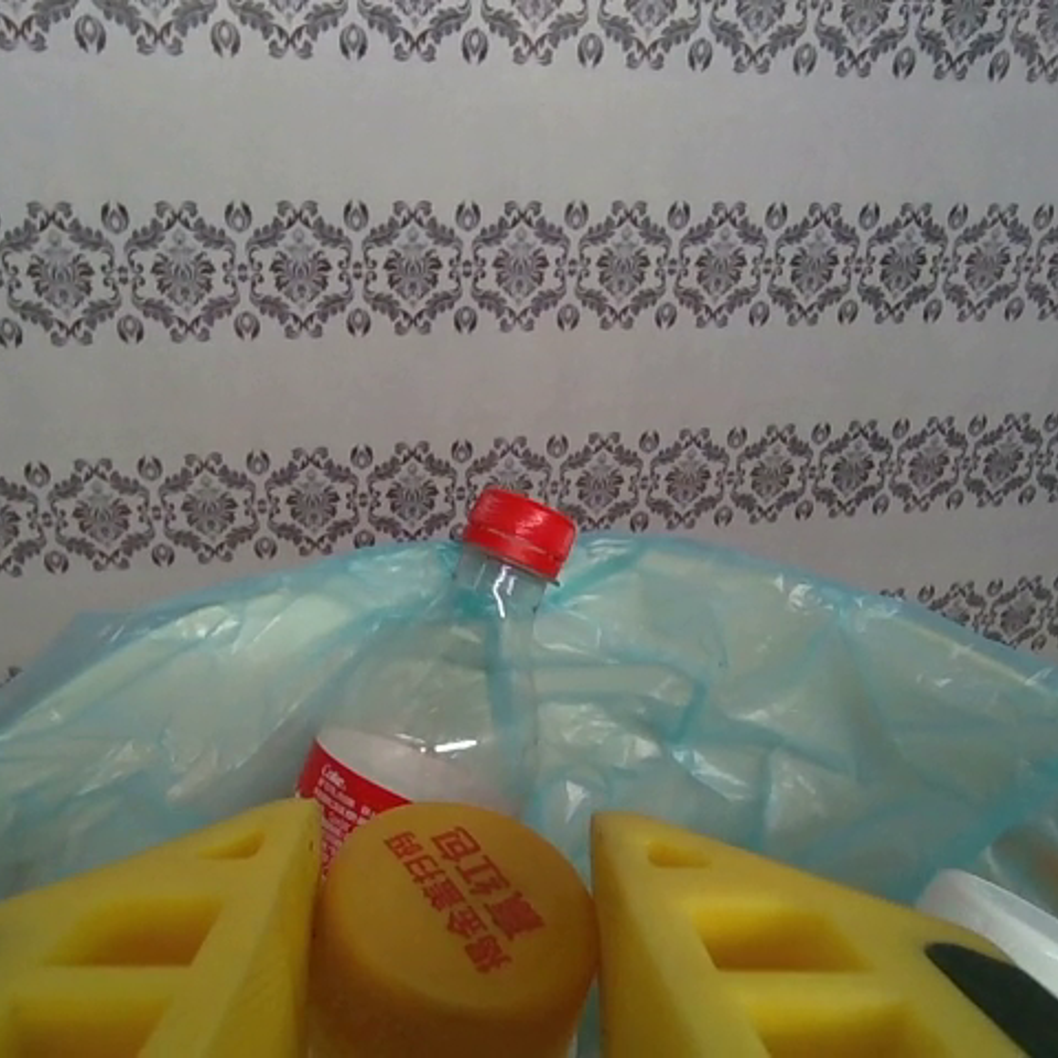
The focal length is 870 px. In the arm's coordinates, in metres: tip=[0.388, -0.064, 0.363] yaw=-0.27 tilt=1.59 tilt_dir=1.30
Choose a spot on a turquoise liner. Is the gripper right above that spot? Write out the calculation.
Turquoise liner: pixel (816, 706)
Going straight down, the gripper lands at: (455, 852)
Gap right in the image ≈ 0.103 m
Gap up in the image ≈ 0.126 m
Image right, in the arm's axes = (cos(yaw), sin(yaw)) = (cos(-0.27), sin(-0.27)) = (0.964, -0.267)
Image up, in the arm's axes = (-sin(yaw), cos(yaw)) = (0.267, 0.964)
Move = gap right · image right + gap up · image up = 0.103 · (0.964, -0.267) + 0.126 · (0.267, 0.964) = (0.133, 0.094) m
Goal = tip + move = (0.388, -0.064) + (0.133, 0.094) = (0.521, 0.030) m
Length of the move = √(0.133² + 0.094²) = 0.163 m
Lined up (within 0.02 m)? 0.163 ≥ 0.02, so no
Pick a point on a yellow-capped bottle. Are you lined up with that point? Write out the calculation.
Yellow-capped bottle: pixel (452, 926)
Going straight down, the gripper lands at: (455, 852)
Gap right in the image ≈ -0.001 m
Gap up in the image ≈ -0.013 m
Image right, in the arm's axes = (cos(yaw), sin(yaw)) = (cos(-0.27), sin(-0.27)) = (0.964, -0.267)
Image up, in the arm's axes = (-sin(yaw), cos(yaw)) = (0.267, 0.964)
Move = gap right · image right + gap up · image up = -0.001 · (0.964, -0.267) + (-0.013) · (0.267, 0.964) = (-0.004, -0.012) m
Goal = tip + move = (0.388, -0.064) + (-0.004, -0.012) = (0.384, -0.076) m
Length of the move = √((-0.004)² + (-0.012)²) = 0.013 m
Lined up (within 0.02 m)? 0.013 < 0.02, so yes
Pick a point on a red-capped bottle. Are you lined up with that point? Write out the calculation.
Red-capped bottle: pixel (459, 706)
Going straight down, the gripper lands at: (455, 852)
Gap right in the image ≈ 0.005 m
Gap up in the image ≈ 0.136 m
Image right, in the arm's axes = (cos(yaw), sin(yaw)) = (cos(-0.27), sin(-0.27)) = (0.964, -0.267)
Image up, in the arm's axes = (-sin(yaw), cos(yaw)) = (0.267, 0.964)
Move = gap right · image right + gap up · image up = 0.005 · (0.964, -0.267) + 0.136 · (0.267, 0.964) = (0.041, 0.130) m
Goal = tip + move = (0.388, -0.064) + (0.041, 0.130) = (0.429, 0.066) m
Length of the move = √(0.041² + 0.130²) = 0.136 m
Lined up (within 0.02 m)? 0.136 ≥ 0.02, so no
